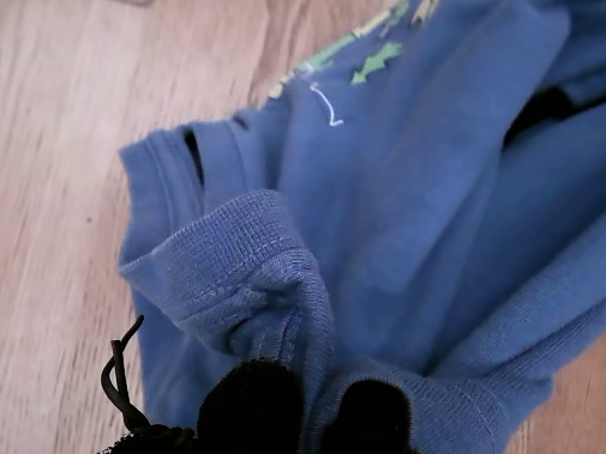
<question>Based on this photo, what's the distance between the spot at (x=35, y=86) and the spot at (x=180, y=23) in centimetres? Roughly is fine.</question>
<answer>8 centimetres.</answer>
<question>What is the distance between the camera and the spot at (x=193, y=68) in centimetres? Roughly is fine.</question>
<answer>23 centimetres.</answer>
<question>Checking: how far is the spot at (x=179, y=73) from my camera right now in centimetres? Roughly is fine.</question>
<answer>23 centimetres.</answer>
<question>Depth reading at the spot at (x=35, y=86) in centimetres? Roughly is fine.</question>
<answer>22 centimetres.</answer>
